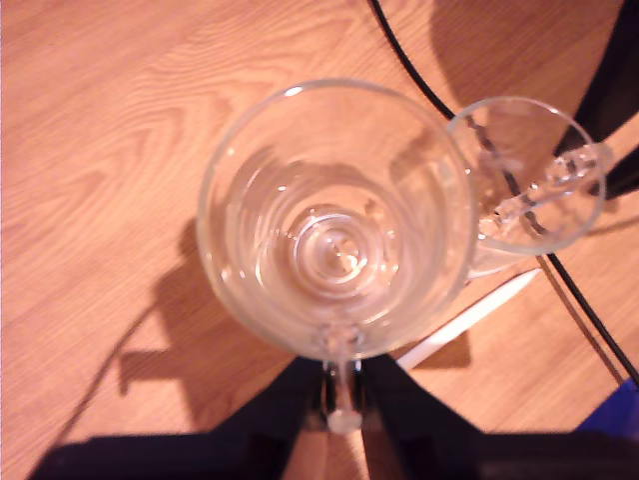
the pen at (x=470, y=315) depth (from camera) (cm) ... 25.9
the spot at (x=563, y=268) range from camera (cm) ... 25.8
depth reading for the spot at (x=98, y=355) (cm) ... 24.7
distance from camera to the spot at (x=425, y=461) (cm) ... 6.1
